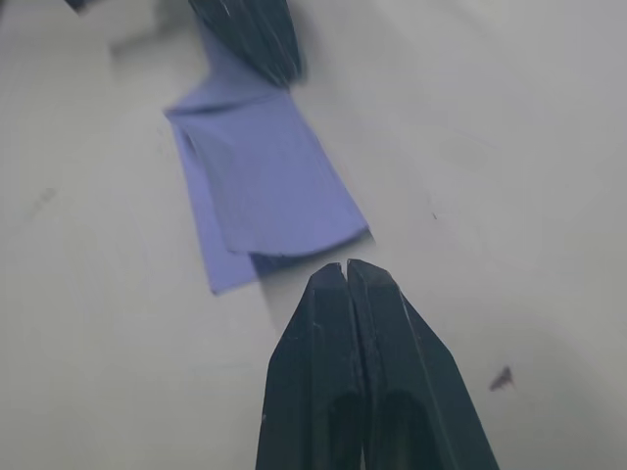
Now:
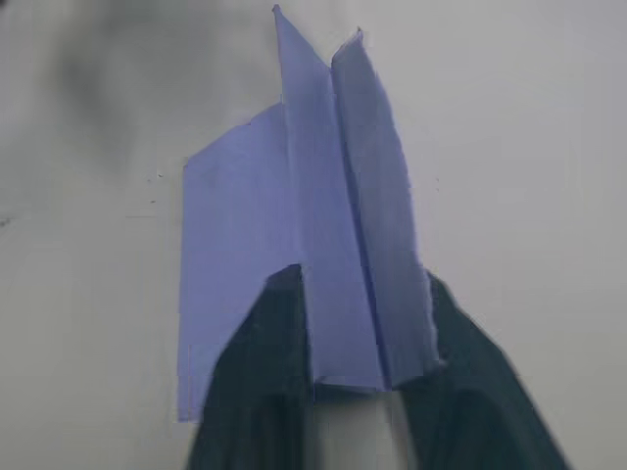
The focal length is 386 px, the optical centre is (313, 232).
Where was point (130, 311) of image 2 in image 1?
[150, 223]
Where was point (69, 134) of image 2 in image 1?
[71, 114]
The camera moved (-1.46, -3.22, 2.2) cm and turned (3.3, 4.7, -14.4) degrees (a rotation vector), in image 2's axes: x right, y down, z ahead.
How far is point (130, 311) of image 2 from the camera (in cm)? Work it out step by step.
Match in image 1: (150, 223)
Lens distortion: small
Corrected for the turn = (150, 223) rotated by (-3.3, -4.7, 14.4) degrees = (117, 199)
Parallax in y = 199 - 311 = -112 px
Pixels from centre = 199 - 232 = -33 px
Depth = (focal length * move down - pixels from centre * move ahead) / parallax = (386 * (-3.22) - (-33) * 2.2) / (-112) = (-1242.92 - (-72.6)) / (-112) = -1170.32 / (-112) = 10.4 cm
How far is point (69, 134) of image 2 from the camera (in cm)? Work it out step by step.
Match in image 1: (71, 114)
Lens distortion: small
Corrected for the turn = (71, 114) rotated by (-3.3, -4.7, 14.4) degrees = (67, 70)
Parallax in y = 70 - 134 = -64 px
Pixels from centre = 70 - 232 = -162 px
Depth = (focal length * move down - pixels from centre * move ahead) / parallax = (386 * (-3.22) - (-162) * 2.2) / (-64) = (-1242.92 - (-356.4)) / (-64) = -886.52 / (-64) = 13.9 cm
